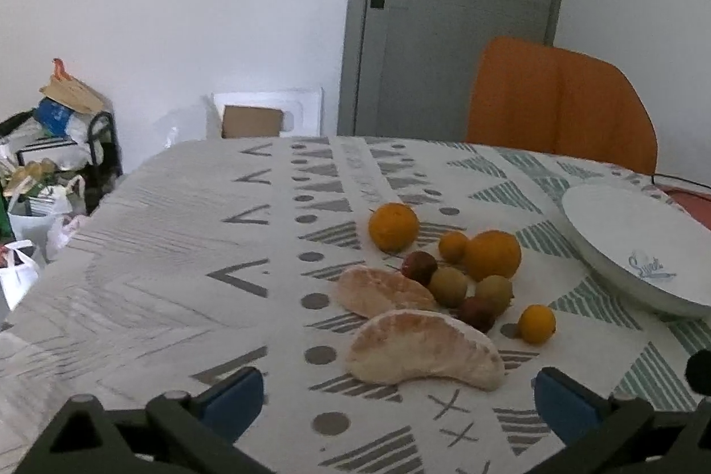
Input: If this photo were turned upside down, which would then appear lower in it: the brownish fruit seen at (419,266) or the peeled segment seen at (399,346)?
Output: the brownish fruit
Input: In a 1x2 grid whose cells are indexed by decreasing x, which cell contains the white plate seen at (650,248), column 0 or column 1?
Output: column 0
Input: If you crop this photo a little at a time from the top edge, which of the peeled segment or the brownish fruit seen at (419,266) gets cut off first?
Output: the brownish fruit
